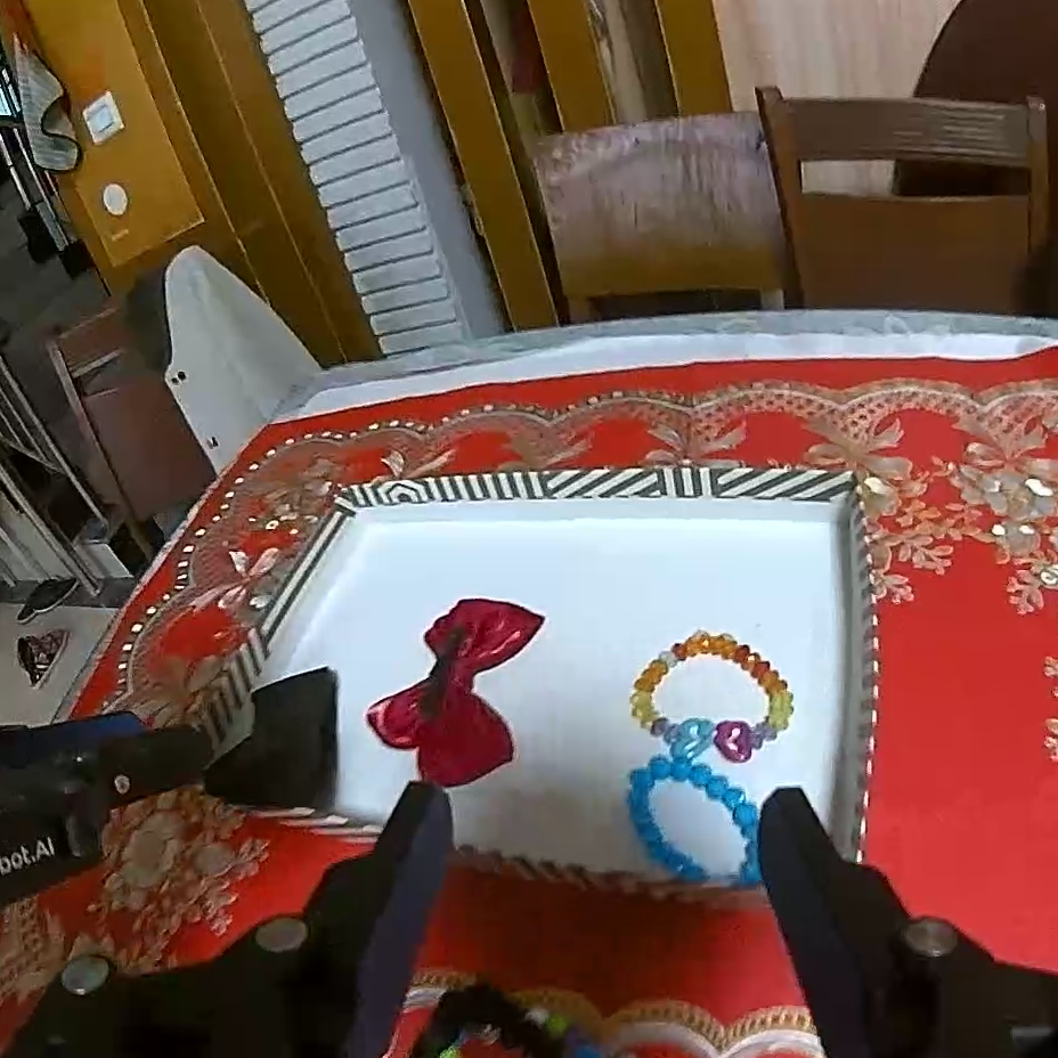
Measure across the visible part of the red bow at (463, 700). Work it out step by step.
Real size ≈ 9.8 cm
Endpoints: (417, 764), (530, 611)
Size in the image = √((530 − 417)² + (764 − 611)²) = 190 px
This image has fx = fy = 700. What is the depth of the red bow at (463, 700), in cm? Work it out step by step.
Depth = focal length × real size ÷ size in the image = 700 × 9.8 ÷ 190 = 36.1 cm
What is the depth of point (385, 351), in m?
1.221
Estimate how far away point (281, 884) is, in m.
0.301
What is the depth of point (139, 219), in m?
0.915
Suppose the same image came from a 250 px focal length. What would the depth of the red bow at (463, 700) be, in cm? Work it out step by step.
Depth = focal length × real size ÷ size in the image = 250 × 9.8 ÷ 190 = 12.9 cm
